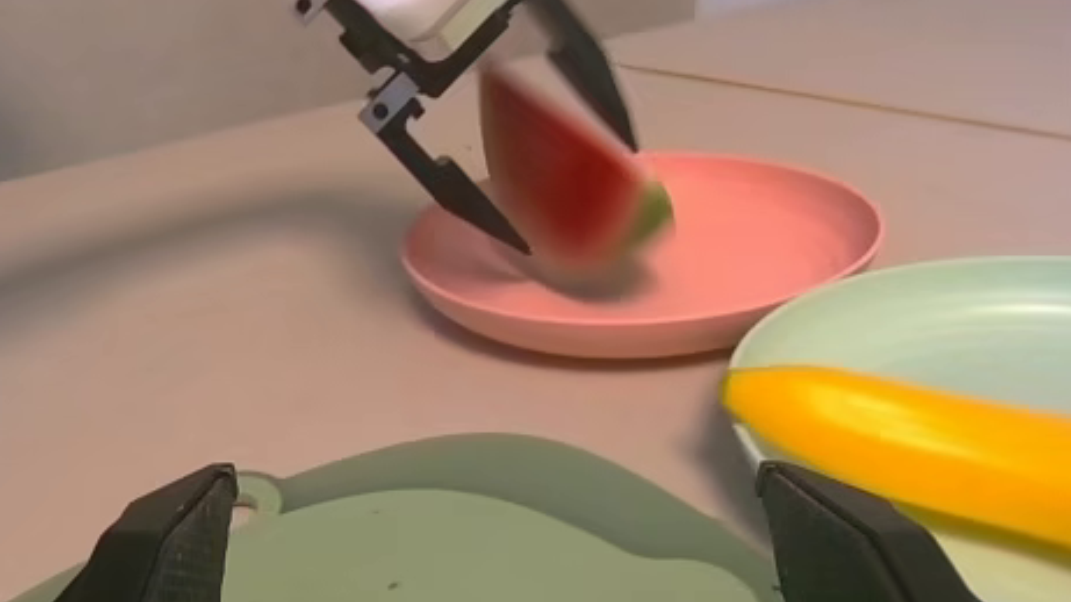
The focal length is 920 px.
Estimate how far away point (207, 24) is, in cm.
91.1
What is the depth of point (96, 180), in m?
0.62
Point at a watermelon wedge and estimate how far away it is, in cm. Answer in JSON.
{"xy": [581, 198], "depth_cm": 34.5}
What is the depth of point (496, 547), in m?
0.25
